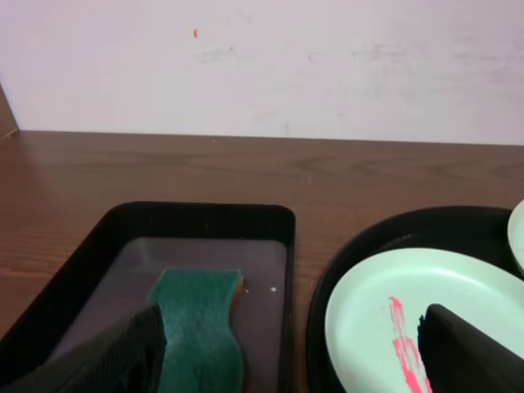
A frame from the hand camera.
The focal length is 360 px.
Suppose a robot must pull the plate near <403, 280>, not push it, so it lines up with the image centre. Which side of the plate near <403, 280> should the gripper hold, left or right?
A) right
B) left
B

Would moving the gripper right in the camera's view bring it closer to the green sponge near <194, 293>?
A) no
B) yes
A

